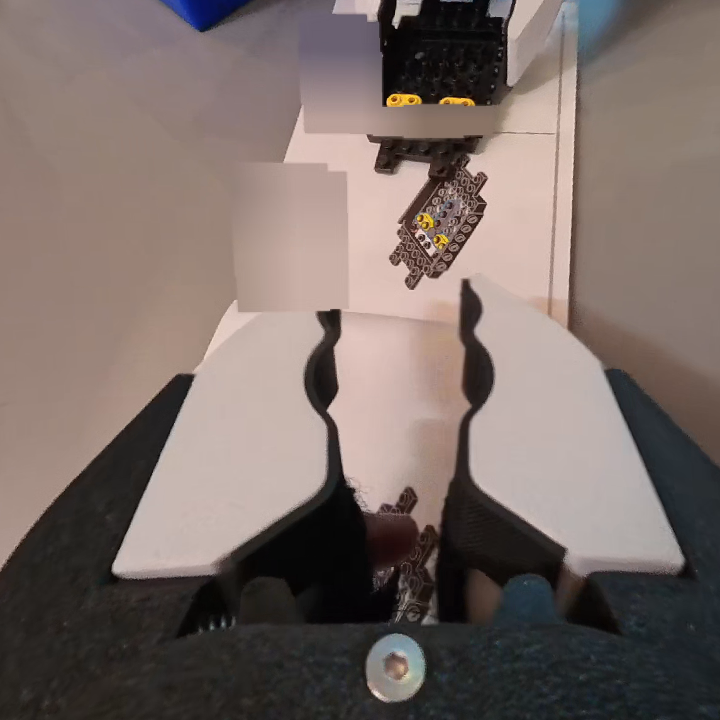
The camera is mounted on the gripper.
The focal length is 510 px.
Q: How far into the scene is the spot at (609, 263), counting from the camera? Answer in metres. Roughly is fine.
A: 0.18
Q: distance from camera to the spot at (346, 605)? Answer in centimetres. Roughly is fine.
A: 16
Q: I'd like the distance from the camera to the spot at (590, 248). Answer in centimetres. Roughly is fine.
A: 19
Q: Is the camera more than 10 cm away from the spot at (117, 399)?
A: yes
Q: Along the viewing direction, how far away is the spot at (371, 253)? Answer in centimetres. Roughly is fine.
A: 20
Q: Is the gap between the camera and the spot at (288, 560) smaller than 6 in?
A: yes
